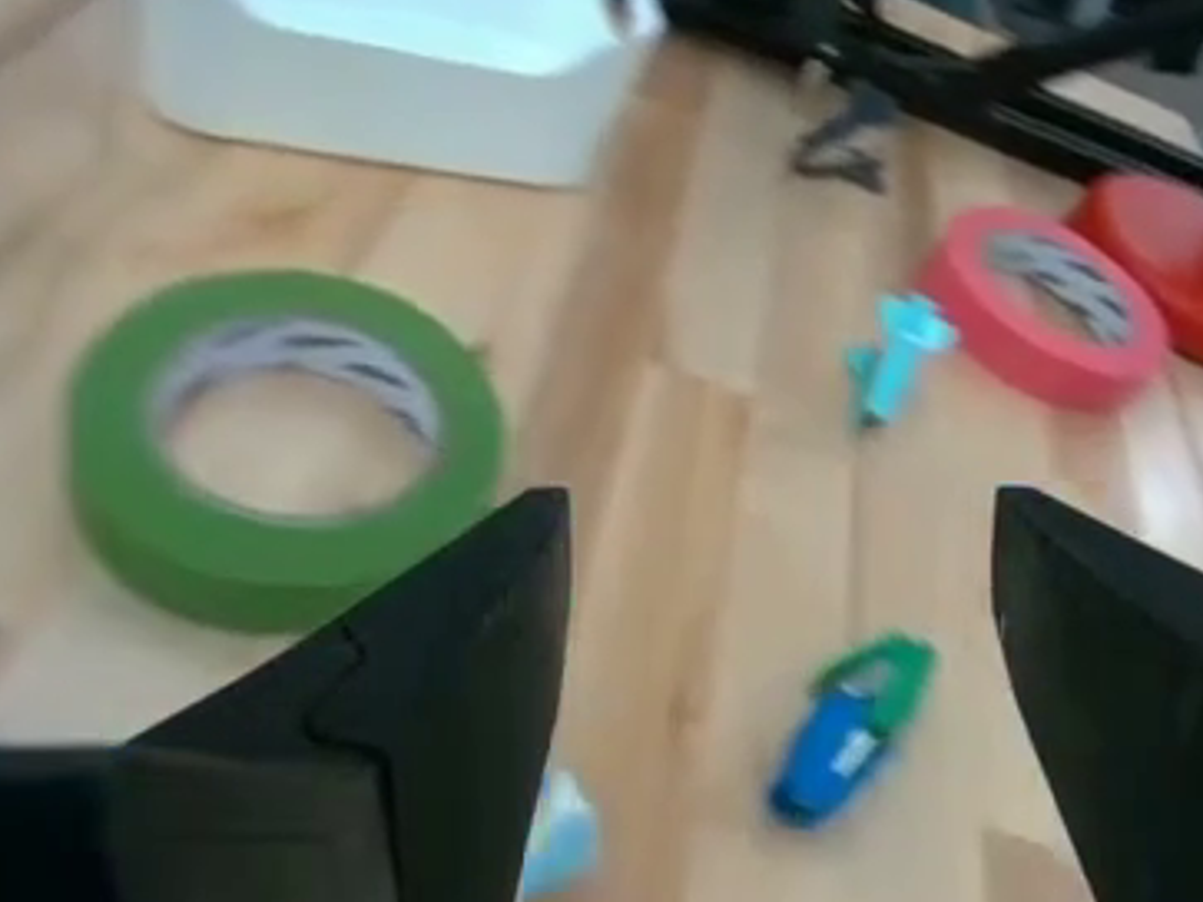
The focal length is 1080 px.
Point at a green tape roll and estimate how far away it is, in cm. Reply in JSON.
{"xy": [253, 568], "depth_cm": 26.8}
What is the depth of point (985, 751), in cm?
33.6
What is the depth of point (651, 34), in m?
0.432
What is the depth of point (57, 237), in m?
0.352
